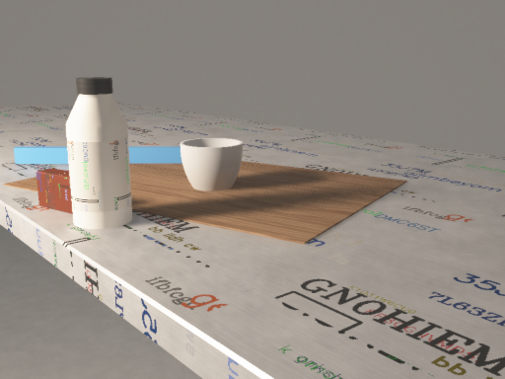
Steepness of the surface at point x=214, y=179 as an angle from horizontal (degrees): 69 deg
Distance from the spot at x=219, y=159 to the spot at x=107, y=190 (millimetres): 147 millimeters
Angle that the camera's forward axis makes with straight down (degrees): 76 deg
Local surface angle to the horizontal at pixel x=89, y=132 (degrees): 90 deg
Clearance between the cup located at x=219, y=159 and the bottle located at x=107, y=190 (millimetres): 94 millimeters
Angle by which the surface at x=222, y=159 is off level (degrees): 84 deg
